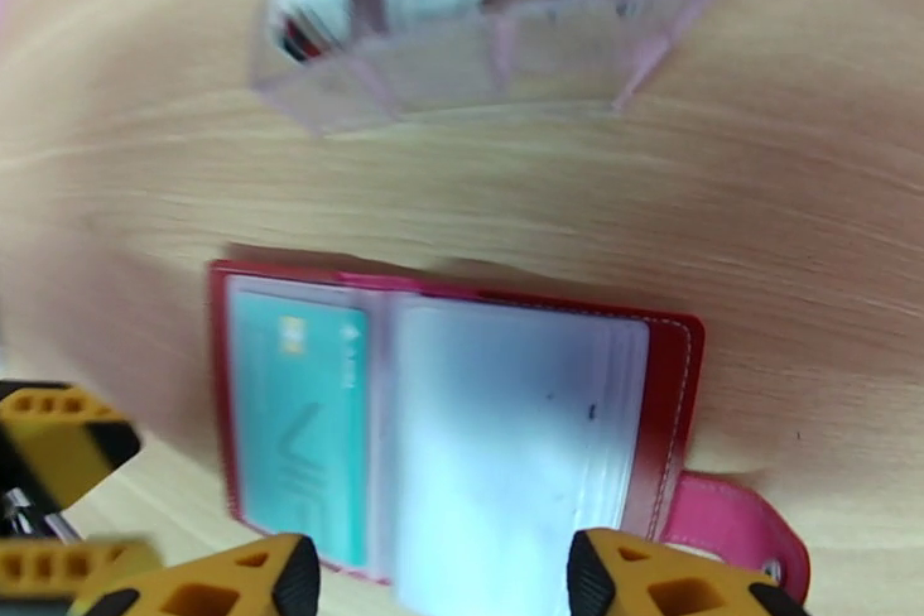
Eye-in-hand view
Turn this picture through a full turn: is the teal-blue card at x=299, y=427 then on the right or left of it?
left
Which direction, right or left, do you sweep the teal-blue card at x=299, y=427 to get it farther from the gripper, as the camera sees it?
left
